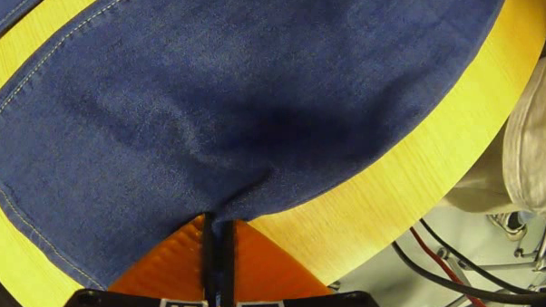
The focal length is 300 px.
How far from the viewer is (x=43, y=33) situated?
0.130 m

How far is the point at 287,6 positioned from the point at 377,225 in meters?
0.141

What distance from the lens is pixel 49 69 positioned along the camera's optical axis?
0.123 meters

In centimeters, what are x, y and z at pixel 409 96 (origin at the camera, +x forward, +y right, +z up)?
(13.9, 7.4, 3.1)

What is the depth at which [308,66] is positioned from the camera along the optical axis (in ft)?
0.441

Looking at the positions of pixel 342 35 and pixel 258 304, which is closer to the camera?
pixel 258 304

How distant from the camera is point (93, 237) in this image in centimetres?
12.8

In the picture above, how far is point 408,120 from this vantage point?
14.0 cm

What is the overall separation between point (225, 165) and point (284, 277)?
0.215 feet

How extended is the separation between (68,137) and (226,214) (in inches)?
3.80

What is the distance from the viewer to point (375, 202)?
145 millimetres

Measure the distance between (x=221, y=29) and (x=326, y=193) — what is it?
0.108m

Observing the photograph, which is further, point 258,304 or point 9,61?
point 9,61

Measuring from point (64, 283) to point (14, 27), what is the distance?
8.37 inches

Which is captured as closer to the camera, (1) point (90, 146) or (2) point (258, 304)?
(2) point (258, 304)

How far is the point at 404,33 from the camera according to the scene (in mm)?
137

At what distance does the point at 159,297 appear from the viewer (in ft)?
0.256

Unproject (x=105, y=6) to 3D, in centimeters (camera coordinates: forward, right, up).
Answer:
(12.6, -9.7, 9.6)

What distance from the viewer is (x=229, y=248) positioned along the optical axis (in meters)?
0.111

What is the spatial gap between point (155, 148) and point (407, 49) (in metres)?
0.147

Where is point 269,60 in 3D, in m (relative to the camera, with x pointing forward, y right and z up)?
(0.133, -0.001, 0.051)
